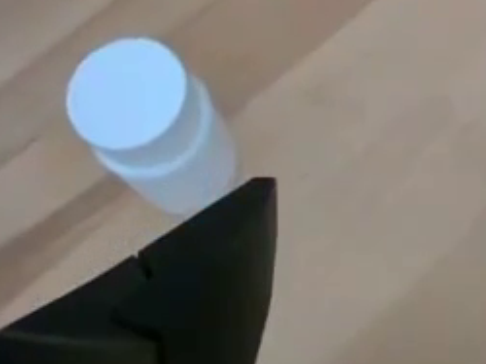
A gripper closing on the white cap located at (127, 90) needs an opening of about 1.3 inches.
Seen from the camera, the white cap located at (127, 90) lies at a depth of 6.9 inches.
